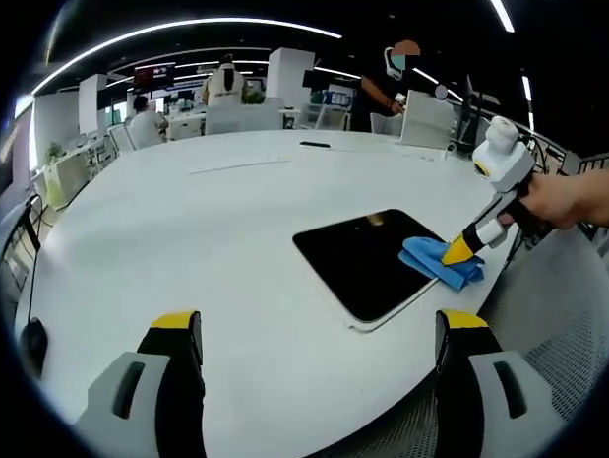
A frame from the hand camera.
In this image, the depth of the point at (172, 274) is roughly 22.4 cm.
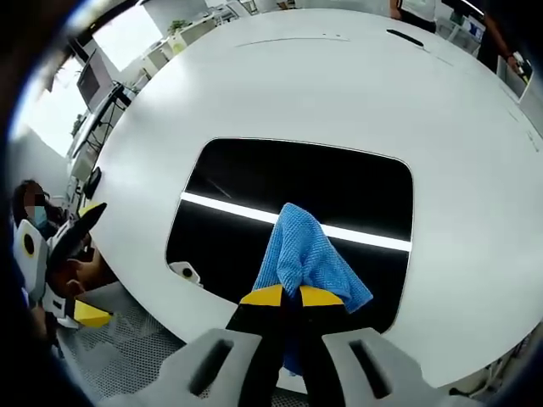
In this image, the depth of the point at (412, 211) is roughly 12.5 cm.
